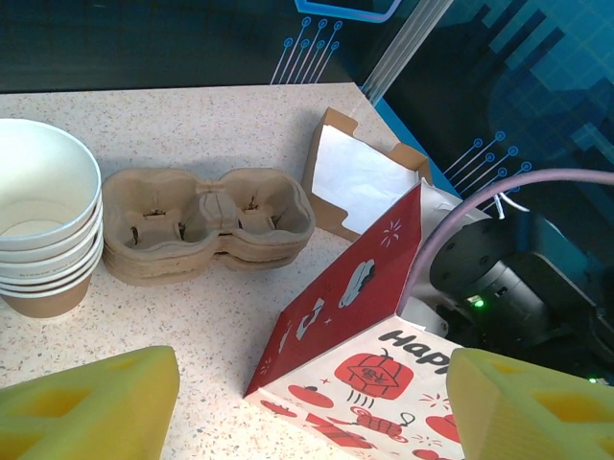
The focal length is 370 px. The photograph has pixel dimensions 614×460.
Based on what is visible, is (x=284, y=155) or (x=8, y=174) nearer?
(x=8, y=174)

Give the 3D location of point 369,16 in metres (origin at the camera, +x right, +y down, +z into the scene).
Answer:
(0.114, -0.386, 0.672)

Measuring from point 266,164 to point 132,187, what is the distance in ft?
0.796

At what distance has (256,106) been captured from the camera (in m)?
0.631

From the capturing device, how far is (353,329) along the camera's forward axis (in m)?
0.213

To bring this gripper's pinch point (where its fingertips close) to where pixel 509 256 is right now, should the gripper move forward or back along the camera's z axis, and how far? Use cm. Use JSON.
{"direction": "forward", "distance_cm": 9.6}

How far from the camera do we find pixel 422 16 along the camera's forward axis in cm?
71.5

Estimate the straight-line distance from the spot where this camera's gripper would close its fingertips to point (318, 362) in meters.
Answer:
0.163

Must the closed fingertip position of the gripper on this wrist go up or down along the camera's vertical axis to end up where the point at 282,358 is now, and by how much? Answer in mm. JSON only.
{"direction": "down", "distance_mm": 77}

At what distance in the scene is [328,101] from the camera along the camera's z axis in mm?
737

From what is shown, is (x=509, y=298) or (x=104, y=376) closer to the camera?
(x=104, y=376)

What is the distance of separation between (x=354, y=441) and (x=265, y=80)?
22.81 inches

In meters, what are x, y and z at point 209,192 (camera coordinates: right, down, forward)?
(-0.102, -0.039, 0.390)

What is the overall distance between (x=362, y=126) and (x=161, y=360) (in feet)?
2.323

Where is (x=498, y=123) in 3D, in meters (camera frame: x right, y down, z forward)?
(0.354, -0.197, 0.685)

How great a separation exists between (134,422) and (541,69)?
0.750 m

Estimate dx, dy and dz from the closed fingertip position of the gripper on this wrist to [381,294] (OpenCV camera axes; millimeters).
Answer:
(39, 2, 112)

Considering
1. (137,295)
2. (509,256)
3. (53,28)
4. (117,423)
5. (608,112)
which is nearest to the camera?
(117,423)

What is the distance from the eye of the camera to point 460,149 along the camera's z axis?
75.3cm

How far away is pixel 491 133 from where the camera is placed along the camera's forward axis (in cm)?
70.0

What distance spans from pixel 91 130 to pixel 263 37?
29.5 centimetres

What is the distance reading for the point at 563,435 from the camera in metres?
0.056

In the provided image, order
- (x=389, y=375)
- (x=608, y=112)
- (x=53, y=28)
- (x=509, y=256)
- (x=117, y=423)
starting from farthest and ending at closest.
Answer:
1. (x=608, y=112)
2. (x=53, y=28)
3. (x=389, y=375)
4. (x=509, y=256)
5. (x=117, y=423)

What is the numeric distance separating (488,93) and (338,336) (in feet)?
2.103

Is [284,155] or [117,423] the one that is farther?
[284,155]

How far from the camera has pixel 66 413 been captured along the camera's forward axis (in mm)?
67

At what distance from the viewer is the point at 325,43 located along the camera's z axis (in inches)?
26.49
